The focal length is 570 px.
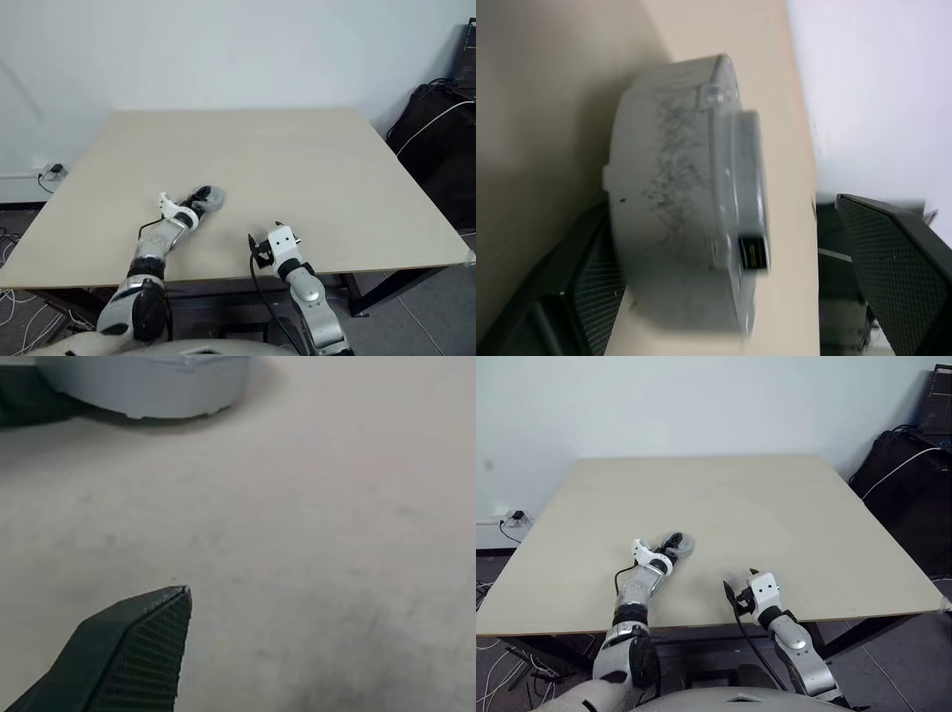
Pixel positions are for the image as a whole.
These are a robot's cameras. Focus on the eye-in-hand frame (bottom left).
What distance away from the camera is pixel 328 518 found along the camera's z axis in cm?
19.6

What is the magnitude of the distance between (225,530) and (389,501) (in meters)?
0.061

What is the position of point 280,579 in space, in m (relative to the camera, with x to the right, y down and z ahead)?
(0.013, 0.014, 0.176)

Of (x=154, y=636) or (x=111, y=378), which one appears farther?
(x=111, y=378)

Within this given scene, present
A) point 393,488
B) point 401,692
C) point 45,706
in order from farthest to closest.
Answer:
point 393,488, point 401,692, point 45,706

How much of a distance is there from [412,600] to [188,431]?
4.57 inches

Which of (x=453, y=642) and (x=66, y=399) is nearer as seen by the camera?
(x=453, y=642)

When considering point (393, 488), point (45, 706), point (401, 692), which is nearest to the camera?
point (45, 706)

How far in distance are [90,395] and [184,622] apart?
0.152m

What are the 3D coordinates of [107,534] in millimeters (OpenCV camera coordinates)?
(-42, 0, 192)

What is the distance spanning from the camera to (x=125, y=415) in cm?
24.3

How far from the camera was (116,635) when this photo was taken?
0.078m

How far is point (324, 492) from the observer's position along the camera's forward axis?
0.676 feet

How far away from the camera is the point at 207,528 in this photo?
193mm

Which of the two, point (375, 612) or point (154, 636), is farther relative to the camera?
point (375, 612)

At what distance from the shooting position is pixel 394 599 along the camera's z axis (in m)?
0.169

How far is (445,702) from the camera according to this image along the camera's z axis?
14.3cm

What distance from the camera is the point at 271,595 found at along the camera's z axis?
17.2 cm

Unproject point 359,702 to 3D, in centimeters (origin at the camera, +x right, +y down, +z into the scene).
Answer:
(3.2, 4.4, 14.5)

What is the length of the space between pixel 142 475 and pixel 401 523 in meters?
0.096

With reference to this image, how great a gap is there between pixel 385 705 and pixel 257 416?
14.0 cm

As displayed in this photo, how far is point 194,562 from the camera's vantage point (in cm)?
18.2

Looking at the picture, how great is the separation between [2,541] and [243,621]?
8.3 cm
